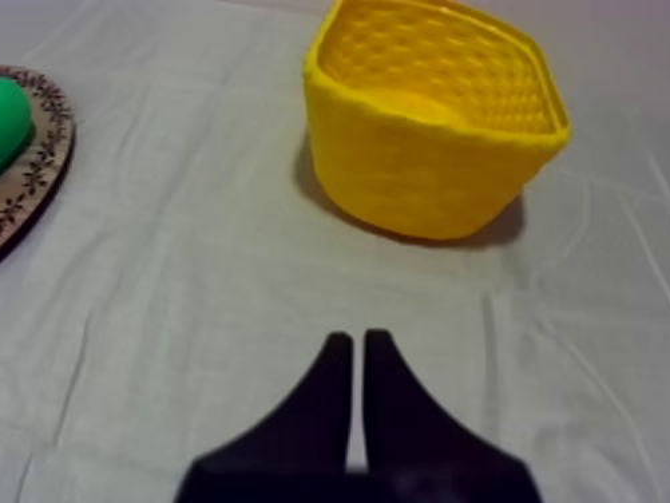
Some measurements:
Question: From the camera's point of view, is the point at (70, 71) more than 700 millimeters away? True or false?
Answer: false

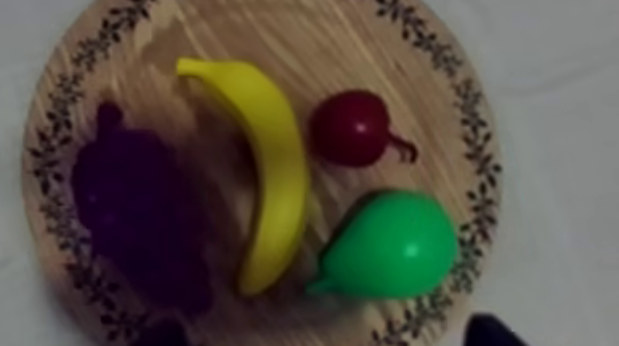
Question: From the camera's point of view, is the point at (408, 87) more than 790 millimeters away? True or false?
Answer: false

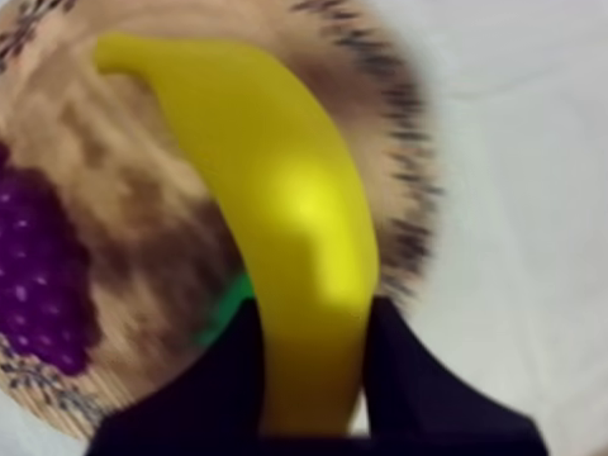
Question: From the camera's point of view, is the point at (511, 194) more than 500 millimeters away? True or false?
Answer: false

